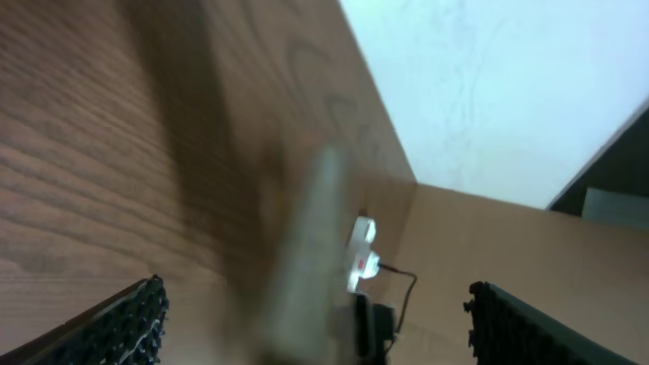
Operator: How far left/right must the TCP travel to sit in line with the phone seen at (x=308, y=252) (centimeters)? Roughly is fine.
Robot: 3 centimeters left
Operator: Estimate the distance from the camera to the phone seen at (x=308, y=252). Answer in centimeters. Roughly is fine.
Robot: 49 centimeters
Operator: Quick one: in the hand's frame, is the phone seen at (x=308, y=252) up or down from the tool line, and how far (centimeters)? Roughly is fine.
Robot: 24 centimeters down
